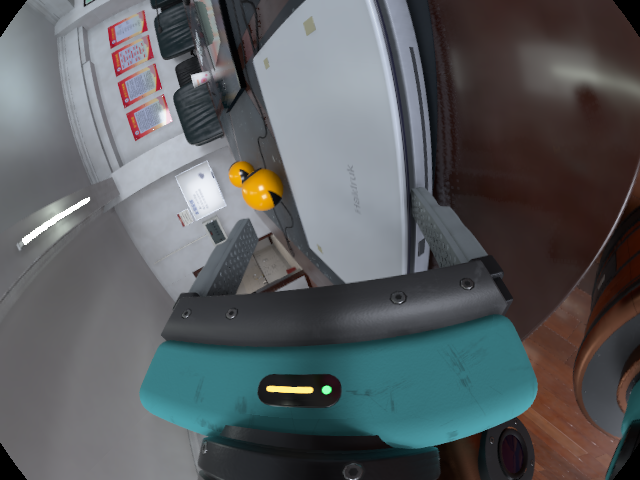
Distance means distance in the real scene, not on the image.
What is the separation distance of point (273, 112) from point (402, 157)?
20.3 cm

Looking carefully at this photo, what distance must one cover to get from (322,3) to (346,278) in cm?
29.3

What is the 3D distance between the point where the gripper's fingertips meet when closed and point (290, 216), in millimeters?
416

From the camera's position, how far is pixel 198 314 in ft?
0.23

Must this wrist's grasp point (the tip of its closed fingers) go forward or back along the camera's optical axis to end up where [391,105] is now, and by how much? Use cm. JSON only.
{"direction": "back", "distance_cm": 4.9}

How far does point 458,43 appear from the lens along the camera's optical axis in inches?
2.88

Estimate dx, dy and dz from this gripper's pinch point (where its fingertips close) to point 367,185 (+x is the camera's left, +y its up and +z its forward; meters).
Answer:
(-0.028, 0.023, 0.009)

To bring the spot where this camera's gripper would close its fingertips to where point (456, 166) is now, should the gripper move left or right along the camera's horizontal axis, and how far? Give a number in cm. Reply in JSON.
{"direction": "right", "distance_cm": 8.1}

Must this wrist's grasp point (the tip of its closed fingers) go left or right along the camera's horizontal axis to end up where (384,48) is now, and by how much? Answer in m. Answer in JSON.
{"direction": "right", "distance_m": 0.026}

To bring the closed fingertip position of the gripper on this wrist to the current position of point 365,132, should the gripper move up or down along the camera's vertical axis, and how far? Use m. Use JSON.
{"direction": "up", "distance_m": 0.052}

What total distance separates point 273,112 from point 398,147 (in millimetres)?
201

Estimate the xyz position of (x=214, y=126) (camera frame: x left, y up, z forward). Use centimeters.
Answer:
(82.2, 88.5, 149.7)

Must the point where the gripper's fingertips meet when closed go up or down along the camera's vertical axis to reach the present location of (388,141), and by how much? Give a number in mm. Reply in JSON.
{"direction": "up", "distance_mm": 40}

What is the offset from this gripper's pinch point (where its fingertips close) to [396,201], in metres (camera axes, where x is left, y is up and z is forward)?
(-0.043, 0.008, -0.011)

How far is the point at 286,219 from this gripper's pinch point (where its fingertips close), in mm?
506

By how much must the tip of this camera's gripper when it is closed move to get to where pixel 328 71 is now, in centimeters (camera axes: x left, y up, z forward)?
(0.1, 10.0, -2.4)

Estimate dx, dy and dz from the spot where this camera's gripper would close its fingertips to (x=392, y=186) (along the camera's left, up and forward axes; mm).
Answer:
(-39, 17, -15)

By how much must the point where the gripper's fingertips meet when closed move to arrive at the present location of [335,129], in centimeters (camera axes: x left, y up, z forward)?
(-0.5, 6.8, 0.8)

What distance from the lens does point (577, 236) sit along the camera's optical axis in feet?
0.20

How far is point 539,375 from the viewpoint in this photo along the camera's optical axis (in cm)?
67.7
